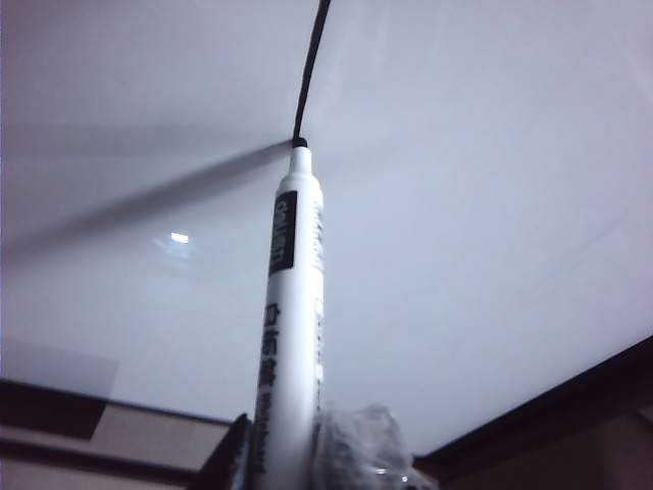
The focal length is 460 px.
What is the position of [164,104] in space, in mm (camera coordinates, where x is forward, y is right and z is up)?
(151, -54, 45)

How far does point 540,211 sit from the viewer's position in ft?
0.585

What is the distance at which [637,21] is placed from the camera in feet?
0.383

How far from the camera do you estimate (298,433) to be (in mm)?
87

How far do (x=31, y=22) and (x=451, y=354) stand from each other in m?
0.259

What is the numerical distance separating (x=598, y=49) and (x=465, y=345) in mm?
190

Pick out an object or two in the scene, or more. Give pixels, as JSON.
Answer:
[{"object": "black label", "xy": [284, 233]}]

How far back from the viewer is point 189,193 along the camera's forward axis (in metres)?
0.186

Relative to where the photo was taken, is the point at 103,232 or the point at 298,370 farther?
the point at 103,232

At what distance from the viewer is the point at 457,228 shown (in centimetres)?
18.9

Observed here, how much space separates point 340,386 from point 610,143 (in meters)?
0.254

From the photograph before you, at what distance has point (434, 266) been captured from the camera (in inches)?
8.38

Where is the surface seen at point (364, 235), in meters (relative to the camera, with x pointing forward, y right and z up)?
(0.197, 0.014, 0.004)

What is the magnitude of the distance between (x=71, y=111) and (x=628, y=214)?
203 millimetres

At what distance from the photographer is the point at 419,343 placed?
10.96 inches

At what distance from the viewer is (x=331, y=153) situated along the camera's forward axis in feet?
0.531

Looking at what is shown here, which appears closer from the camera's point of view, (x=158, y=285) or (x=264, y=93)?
(x=264, y=93)

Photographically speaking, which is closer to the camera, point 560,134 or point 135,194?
point 560,134
